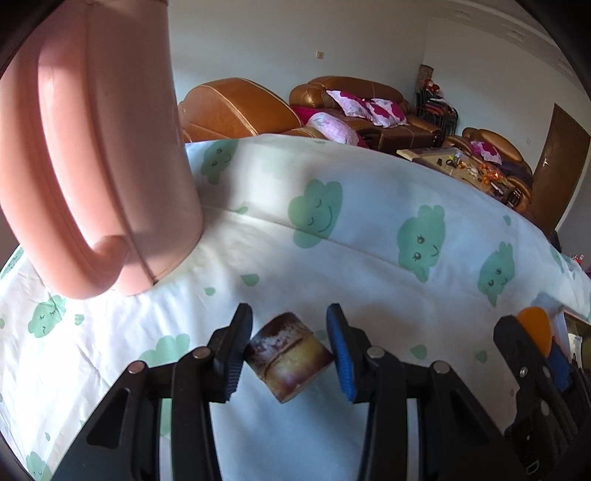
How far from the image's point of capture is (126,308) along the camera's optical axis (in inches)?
5.17

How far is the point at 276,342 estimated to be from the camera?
0.083 meters

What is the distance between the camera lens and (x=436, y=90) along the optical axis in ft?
7.869

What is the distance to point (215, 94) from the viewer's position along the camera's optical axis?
0.834 m

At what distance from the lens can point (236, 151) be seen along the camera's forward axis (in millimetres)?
202

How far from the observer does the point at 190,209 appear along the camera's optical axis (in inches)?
6.74

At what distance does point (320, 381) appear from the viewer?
11.0 cm

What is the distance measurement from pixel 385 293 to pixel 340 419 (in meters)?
0.093

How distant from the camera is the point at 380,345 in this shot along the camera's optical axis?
126 millimetres

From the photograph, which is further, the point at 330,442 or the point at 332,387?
the point at 332,387

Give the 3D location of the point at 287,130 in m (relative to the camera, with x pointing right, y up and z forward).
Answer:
(-0.004, 0.518, 0.861)

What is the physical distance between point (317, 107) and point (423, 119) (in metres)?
2.257

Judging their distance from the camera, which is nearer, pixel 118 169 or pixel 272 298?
pixel 118 169

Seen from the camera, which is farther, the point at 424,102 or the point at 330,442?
the point at 424,102

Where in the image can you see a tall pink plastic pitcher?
(96, 155)

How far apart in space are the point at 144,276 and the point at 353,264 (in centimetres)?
15.7

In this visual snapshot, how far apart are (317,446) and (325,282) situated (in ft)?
0.354

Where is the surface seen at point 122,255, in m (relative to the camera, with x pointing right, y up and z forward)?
(-0.099, -0.001, 0.108)
